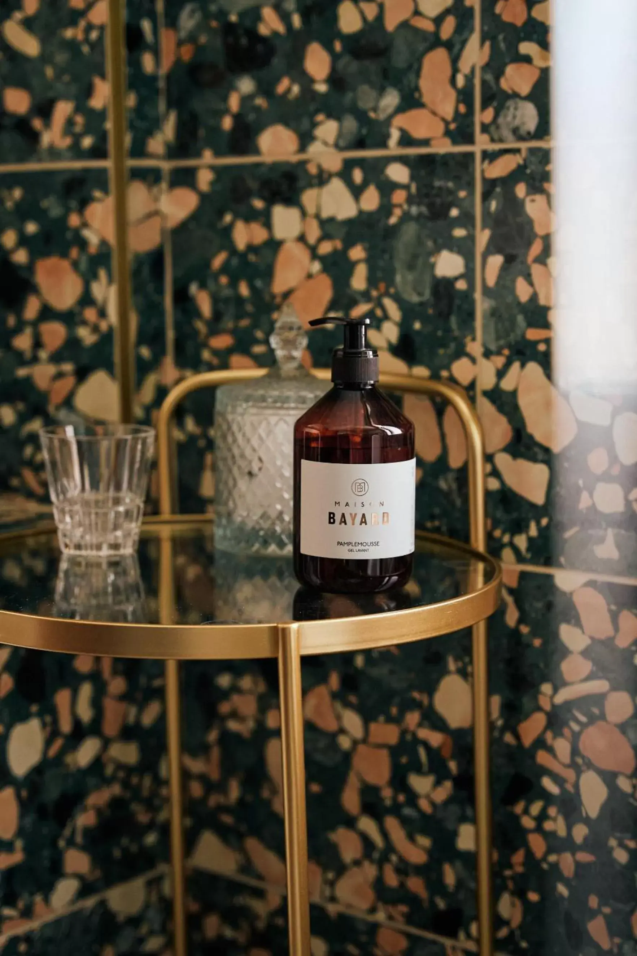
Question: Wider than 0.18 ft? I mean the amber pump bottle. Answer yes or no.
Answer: yes

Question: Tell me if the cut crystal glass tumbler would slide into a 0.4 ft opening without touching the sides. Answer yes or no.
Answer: yes

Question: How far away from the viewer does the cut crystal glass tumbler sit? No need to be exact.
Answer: 5 ft

